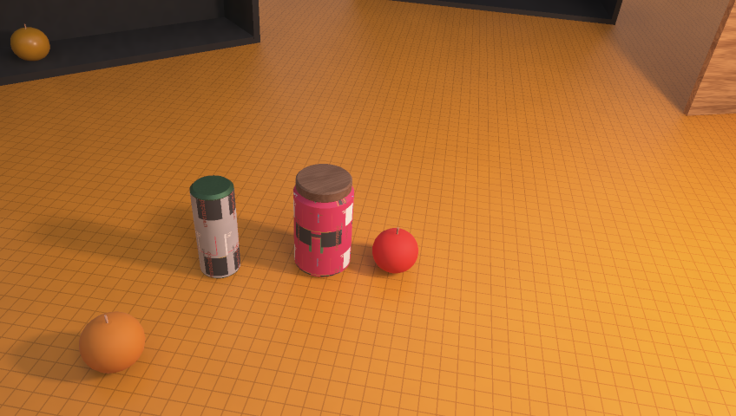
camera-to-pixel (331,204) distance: 0.710 m
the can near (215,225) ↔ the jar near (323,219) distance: 0.133 m
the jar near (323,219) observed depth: 0.717 m
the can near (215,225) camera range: 0.711 m
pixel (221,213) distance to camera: 0.704 m
